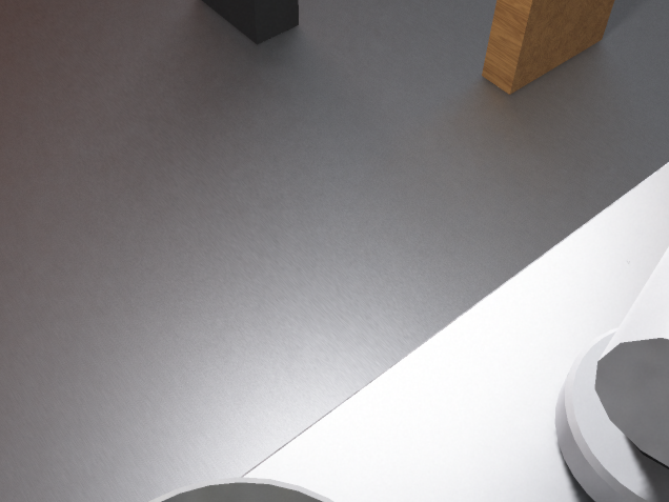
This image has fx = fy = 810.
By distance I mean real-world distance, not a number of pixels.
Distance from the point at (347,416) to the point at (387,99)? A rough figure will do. 1.4 m
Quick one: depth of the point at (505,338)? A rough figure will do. 0.6 m
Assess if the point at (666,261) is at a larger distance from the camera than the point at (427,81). No
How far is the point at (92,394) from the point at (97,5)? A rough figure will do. 1.2 m
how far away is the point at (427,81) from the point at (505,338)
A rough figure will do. 1.4 m
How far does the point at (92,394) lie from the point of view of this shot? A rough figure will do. 1.4 m
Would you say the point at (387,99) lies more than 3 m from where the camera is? No
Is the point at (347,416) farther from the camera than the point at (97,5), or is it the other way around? The point at (97,5)
